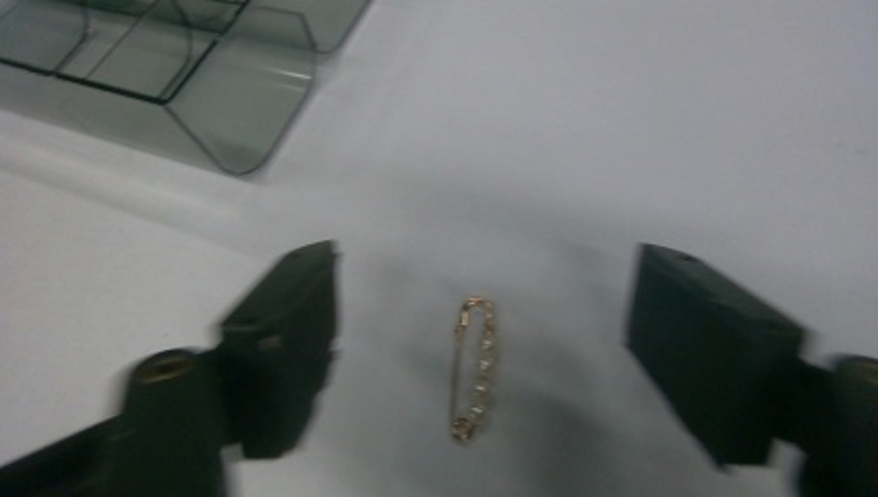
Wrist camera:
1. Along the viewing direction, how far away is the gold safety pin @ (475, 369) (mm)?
~125 millimetres
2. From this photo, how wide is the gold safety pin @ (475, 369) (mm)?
~12 millimetres
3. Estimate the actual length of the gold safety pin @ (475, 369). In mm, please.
~38 millimetres
